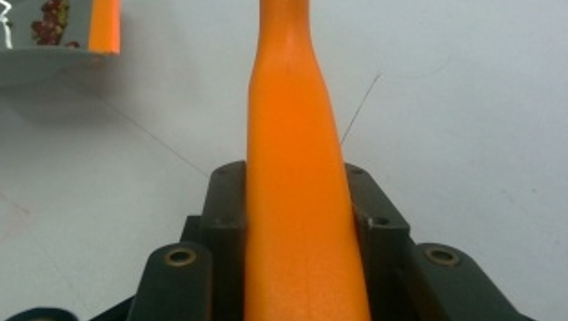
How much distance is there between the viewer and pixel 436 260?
72mm

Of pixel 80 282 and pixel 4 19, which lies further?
pixel 4 19

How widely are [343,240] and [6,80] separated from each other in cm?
26.0

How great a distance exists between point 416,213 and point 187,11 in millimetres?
265

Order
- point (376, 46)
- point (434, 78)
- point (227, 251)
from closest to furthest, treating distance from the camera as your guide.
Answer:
point (227, 251) → point (434, 78) → point (376, 46)

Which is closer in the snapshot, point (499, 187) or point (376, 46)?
point (499, 187)

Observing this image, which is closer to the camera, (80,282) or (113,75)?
(80,282)

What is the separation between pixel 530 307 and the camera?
0.170 m

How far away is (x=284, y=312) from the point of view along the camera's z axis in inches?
2.75

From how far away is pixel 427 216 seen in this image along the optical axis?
0.660 feet

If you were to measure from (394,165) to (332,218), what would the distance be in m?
0.149

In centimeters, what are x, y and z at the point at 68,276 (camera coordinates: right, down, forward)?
(-11.1, 6.0, 19.2)

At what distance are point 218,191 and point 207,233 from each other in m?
0.016

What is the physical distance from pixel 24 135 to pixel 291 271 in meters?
0.266

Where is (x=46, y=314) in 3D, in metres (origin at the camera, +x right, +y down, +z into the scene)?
(-0.036, 0.024, 0.056)

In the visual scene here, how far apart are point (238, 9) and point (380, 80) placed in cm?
14.9

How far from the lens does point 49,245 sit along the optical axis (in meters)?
0.204

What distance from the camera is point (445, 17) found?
0.309 m

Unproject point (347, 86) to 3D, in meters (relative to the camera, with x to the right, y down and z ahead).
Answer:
(0.042, -0.049, 0.269)

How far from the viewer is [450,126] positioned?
0.783 ft

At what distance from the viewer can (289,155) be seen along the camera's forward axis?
0.303 feet

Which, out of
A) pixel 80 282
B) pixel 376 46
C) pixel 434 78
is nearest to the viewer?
pixel 80 282

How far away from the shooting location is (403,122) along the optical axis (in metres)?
0.243
